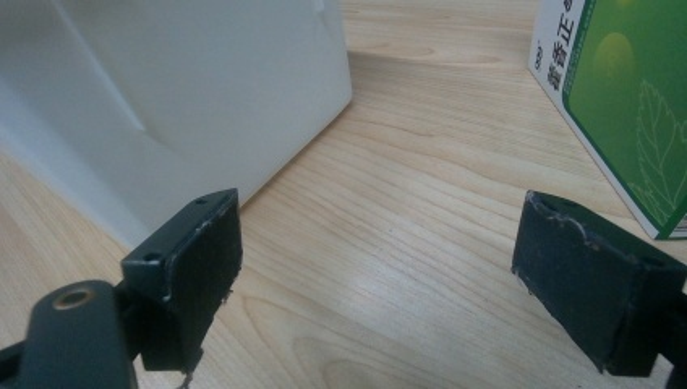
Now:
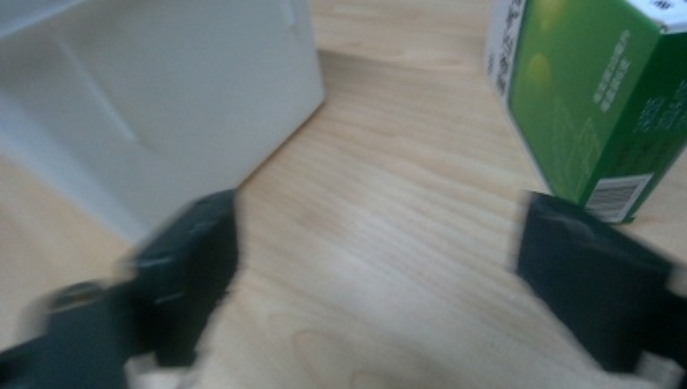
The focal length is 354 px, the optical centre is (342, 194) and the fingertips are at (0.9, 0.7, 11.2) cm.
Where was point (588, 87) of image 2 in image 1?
out of view
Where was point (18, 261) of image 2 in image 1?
[15, 271]
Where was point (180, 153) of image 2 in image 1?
[193, 148]
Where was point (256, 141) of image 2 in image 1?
[279, 141]
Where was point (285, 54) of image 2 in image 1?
[313, 44]
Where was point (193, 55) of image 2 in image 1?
[211, 37]
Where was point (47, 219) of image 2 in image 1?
[50, 226]
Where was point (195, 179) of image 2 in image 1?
[209, 179]
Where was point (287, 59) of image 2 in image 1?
[315, 50]
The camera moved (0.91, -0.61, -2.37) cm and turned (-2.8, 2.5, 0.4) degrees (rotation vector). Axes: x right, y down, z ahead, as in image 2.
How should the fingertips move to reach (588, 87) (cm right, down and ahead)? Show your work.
In image 1: out of view, so can't triangulate
Depth by eye ≈ 12.9 cm
Right of the camera = (x - centre x) * depth / focal length = (588 - 342) * 12.9 / 354 = 9.0 cm
Down from the camera = (y - centre y) * depth / focal length = (87 - 194) * 12.9 / 354 = -3.9 cm
From the fingertips = (right, down, depth) - fingertips = (9.0, -3.9, 12.9) - (0.9, 0.7, 11.2) = (8.1, -4.6, 1.7) cm
Between the fingers? no
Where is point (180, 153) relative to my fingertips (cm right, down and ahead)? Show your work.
In image 1: (193, 148)
Lens distortion: small
With the camera's turn undone = (193, 148) rotated by (2.8, -2.5, -0.4) degrees = (173, 130)
Parallax in y = 130 - 153 = -23 px
Pixels from centre = 130 - 194 = -64 px
Depth = (focal length * move down - pixels from centre * move ahead) / parallax = (354 * (-0.61) - (-64) * (-2.37)) / (-23) = (-215.94 - 151.68) / (-23) = -367.62 / (-23) = 16.0 cm
Right of the camera = (x - centre x) * depth / focal length = (180 - 342) * 16.0 / 354 = -7.3 cm
Down from the camera = (y - centre y) * depth / focal length = (153 - 194) * 16.0 / 354 = -1.9 cm
From the fingertips = (right, down, depth) - fingertips = (-7.3, -1.9, 16.0) - (0.9, 0.7, 11.2) = (-8.2, -2.6, 4.8) cm
Between the fingers? no
